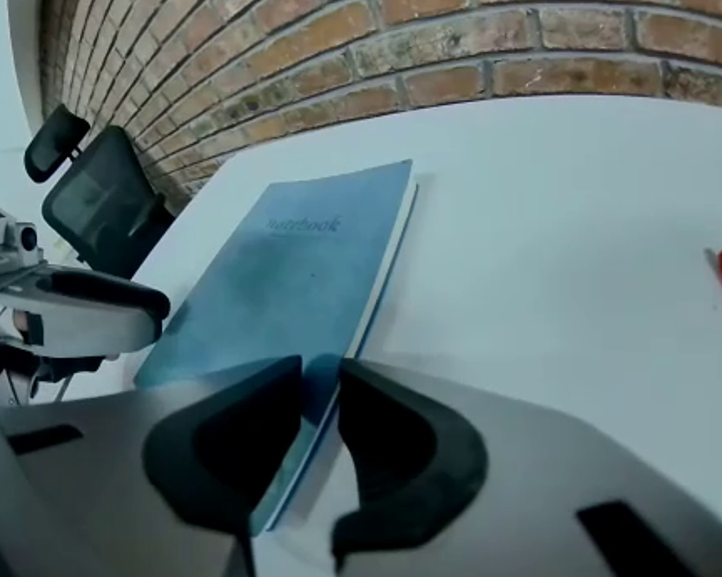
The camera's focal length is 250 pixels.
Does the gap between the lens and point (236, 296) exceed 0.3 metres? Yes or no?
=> No
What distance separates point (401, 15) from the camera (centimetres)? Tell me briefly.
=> Point (401, 15) lies at roughly 20.0 centimetres from the camera.
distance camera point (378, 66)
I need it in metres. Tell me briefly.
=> The estimated depth of point (378, 66) from the camera is 0.269 metres.
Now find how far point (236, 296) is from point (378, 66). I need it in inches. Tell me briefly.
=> Straight-line distance, point (378, 66) to point (236, 296): 13.8 inches.
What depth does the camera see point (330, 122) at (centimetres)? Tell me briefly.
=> The camera sees point (330, 122) at a depth of 38.0 centimetres.
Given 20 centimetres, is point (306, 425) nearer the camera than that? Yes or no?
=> Yes
